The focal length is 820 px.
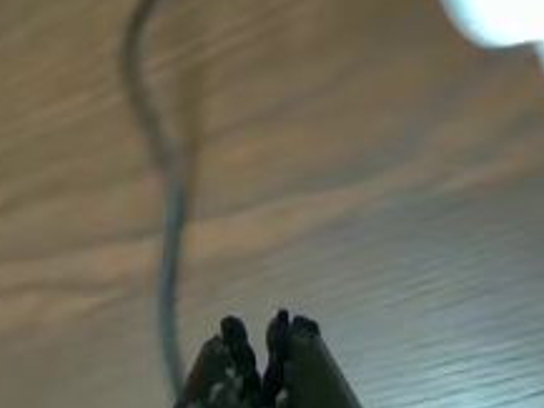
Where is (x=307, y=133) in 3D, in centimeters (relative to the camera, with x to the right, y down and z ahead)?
(1.3, -2.7, 31.2)

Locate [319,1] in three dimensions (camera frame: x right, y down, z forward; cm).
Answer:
(1.8, -7.7, 30.2)

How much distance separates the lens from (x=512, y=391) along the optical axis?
29.6 cm

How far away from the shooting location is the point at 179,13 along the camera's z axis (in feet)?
1.067

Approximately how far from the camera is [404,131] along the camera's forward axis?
297 millimetres

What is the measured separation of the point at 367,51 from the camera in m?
0.298

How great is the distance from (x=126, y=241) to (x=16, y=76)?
0.092 m

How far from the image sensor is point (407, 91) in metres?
0.294

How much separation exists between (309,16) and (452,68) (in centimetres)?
5.7

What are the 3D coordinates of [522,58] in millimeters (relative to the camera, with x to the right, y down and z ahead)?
(85, -50, 277)

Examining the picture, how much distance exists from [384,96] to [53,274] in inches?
6.74

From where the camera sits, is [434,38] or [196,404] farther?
[434,38]

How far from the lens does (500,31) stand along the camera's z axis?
229 millimetres

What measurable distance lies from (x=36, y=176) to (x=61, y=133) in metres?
0.024

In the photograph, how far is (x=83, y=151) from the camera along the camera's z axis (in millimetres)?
352

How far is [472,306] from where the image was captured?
29.7cm

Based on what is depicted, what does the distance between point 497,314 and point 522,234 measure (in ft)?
0.098

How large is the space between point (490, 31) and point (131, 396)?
222 millimetres

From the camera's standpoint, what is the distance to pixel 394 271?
1.005ft
